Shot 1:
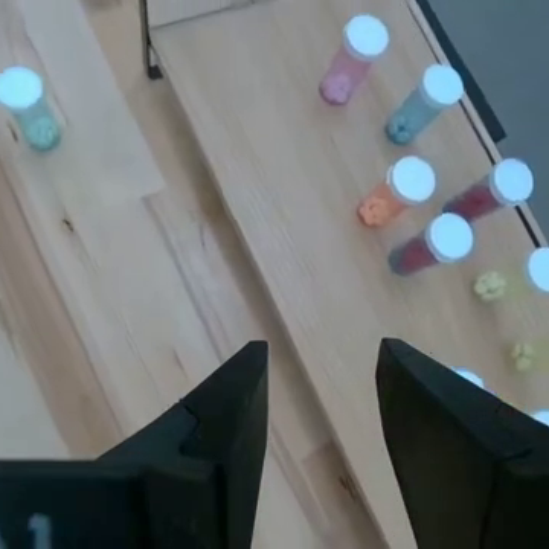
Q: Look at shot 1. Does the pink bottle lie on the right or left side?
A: Right.
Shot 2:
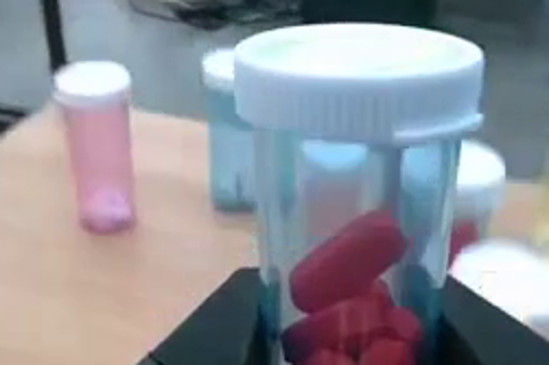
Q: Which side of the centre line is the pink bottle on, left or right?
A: Left.
